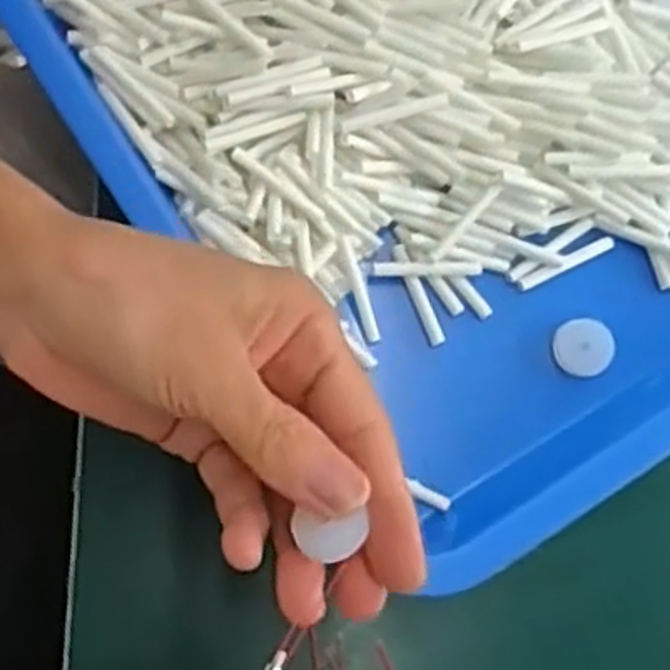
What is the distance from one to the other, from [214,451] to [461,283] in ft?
0.419

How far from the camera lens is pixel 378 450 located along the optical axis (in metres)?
0.279

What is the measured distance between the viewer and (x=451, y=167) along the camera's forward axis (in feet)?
1.243

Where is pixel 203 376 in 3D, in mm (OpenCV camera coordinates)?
(-35, 11, 257)

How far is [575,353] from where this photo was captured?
0.378 metres

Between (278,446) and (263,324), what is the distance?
35mm

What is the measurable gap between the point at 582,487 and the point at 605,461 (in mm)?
12

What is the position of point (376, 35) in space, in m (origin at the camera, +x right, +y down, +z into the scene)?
(0.015, -0.110, 0.368)

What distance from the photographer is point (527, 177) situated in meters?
0.379

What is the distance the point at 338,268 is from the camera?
1.223 feet

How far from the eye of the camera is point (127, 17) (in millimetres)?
366

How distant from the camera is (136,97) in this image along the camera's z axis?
1.193 feet

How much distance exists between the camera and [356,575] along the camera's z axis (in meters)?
0.275

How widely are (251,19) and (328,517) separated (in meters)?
0.196

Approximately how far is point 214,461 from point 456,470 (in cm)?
10.8

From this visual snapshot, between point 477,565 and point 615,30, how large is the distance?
20.7cm

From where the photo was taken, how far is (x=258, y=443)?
26.6 centimetres

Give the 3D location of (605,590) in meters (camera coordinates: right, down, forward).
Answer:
(0.101, 0.096, 0.384)
